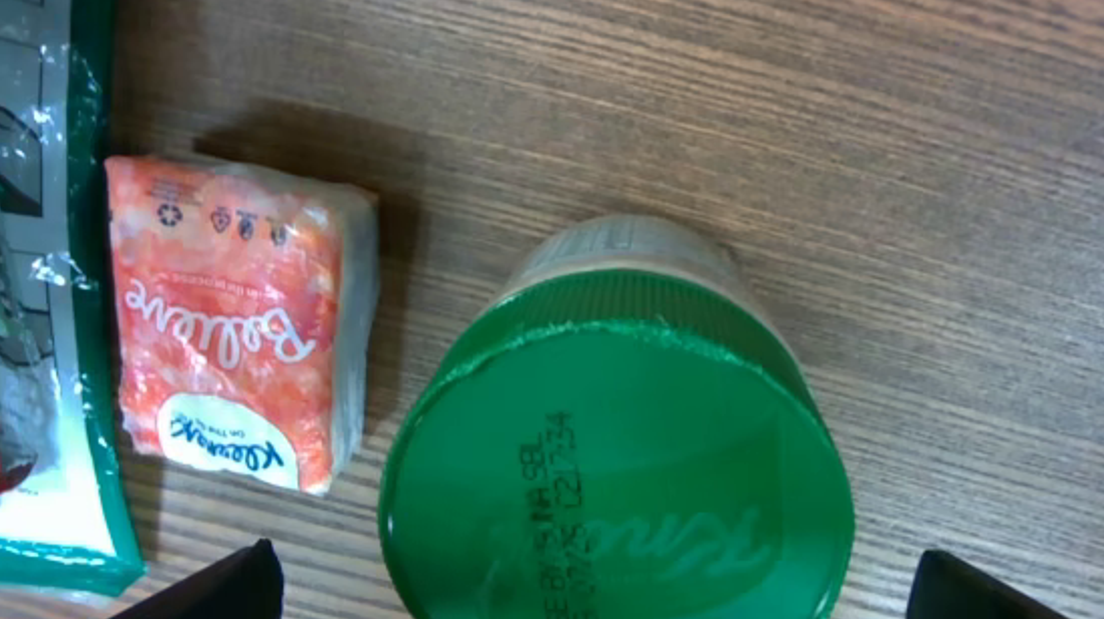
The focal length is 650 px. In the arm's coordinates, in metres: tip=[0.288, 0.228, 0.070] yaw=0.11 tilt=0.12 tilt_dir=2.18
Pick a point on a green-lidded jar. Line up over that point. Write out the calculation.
Green-lidded jar: at (616, 521)
Where the gripper would land: (593, 581)
Gap right in the picture ≈ 0.003 m
Gap up in the picture ≈ 0.013 m
Picture right, in the arm's axes = (cos(yaw), sin(yaw)) = (cos(0.11), sin(0.11)) = (0.994, 0.110)
Picture up, in the arm's axes = (-sin(yaw), cos(yaw)) = (-0.110, 0.994)
Move = gap right * picture right + gap up * picture up = 0.003 * (0.994, 0.110) + 0.013 * (-0.110, 0.994) = (0.002, 0.013) m
Target = tip + move = (0.288, 0.228) + (0.002, 0.013) = (0.290, 0.241) m
Length of the move = sqrt(0.002^2 + 0.013^2) = 0.013 m
Lined up before the move (within 0.02 m)? 0.013 < 0.02, so yes
